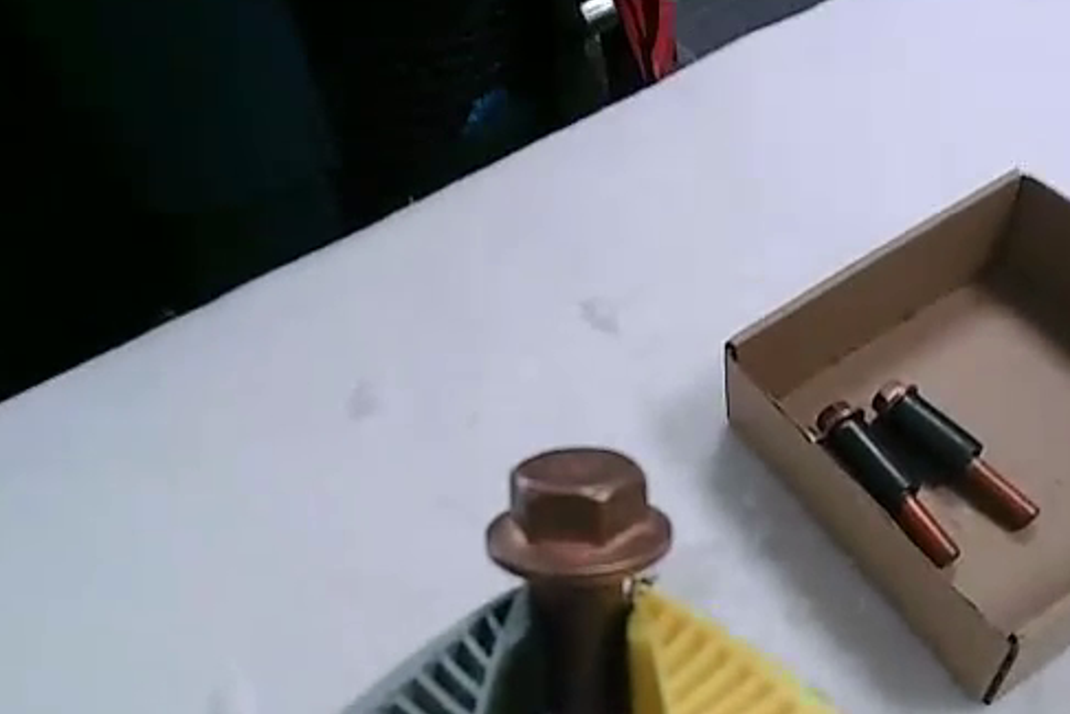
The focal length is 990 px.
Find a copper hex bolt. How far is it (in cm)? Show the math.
Position in the image: (899, 403)
Edges: (881, 388), (1034, 520)
Span in the image = √((1034 - 881)² + (520 - 388)²) = 202 px
Actual span ≈ 7.6 cm
Distance from the camera = focal length × actual span / span in the image = 990 × 7.6 / 202 = 37.2 cm
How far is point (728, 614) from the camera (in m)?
0.37
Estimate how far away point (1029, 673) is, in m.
0.34
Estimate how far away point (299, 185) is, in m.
0.53
